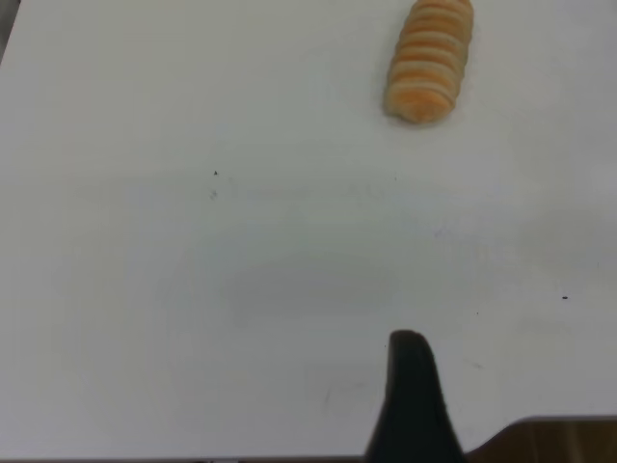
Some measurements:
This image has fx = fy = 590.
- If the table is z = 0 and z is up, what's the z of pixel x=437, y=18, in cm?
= 3.9
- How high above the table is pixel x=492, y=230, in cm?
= 0.0
